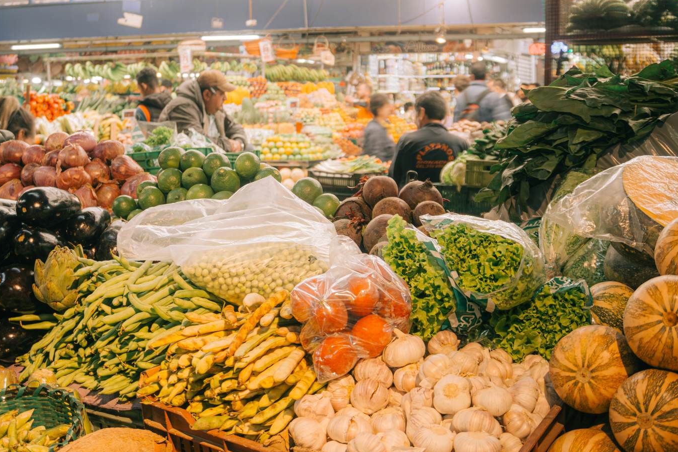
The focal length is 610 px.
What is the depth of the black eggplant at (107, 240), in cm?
306.6
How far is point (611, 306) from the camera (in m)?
1.879
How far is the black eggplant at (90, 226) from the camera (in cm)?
309.8
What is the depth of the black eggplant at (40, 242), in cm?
284.0
